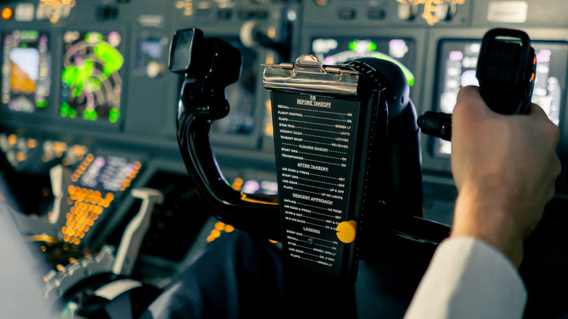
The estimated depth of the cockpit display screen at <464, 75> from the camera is 4.1 ft.
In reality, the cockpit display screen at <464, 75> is 0.7 ft wide.
